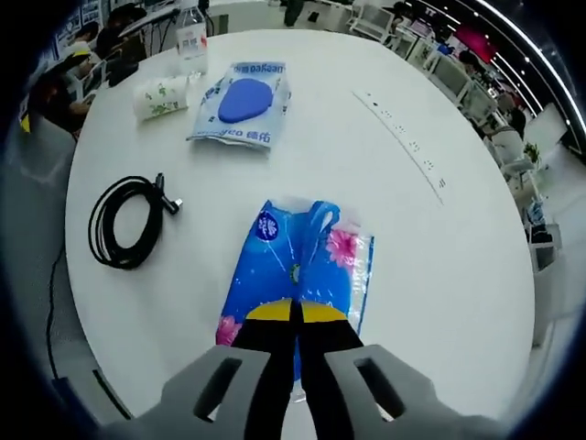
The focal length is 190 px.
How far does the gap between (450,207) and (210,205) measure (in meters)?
0.366

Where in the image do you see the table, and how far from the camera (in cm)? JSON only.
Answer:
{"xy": [458, 275], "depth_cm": 21.3}

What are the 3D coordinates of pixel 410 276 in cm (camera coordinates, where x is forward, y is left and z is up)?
(19.9, -13.9, -7.3)

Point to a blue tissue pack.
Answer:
[302, 261]

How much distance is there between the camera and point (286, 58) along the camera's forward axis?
340mm

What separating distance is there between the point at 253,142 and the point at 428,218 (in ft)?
0.855

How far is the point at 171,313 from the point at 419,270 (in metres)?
0.285

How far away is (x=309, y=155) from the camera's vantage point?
0.233m

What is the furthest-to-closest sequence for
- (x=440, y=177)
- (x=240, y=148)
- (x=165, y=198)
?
(x=440, y=177)
(x=240, y=148)
(x=165, y=198)

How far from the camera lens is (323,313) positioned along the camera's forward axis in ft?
0.305

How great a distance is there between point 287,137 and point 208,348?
0.259 metres

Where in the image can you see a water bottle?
(191, 36)

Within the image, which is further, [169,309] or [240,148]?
[240,148]

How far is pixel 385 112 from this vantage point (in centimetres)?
31.6

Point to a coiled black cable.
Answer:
[124,222]

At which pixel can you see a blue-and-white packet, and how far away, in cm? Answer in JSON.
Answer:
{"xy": [243, 101], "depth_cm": 23.6}

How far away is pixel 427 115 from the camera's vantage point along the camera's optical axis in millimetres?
367

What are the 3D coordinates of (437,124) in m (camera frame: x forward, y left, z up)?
(0.366, -0.369, 0.243)

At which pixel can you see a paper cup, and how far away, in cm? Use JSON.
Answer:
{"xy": [160, 97], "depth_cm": 18.2}

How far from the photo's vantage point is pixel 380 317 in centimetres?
17.5

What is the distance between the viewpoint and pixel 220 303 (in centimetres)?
15.5

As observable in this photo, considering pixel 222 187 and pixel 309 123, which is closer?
pixel 222 187

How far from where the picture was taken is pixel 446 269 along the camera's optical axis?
21.3 centimetres
